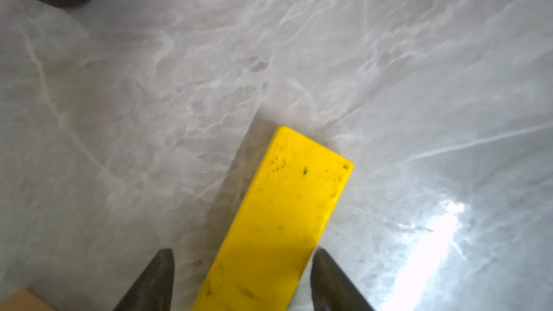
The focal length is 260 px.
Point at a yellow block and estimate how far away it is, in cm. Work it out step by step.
Position in the image: (300, 179)
Edge pixels: (226, 237), (301, 273)
Size in the image = √((301 − 226)² + (273 − 237)²) = 83 px
Real size ≈ 2.9 cm
Depth = focal length × real size ÷ size in the image = 260 × 2.9 ÷ 83 = 9.1 cm
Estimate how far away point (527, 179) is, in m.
0.098
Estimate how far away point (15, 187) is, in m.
0.122
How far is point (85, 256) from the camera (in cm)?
11.7
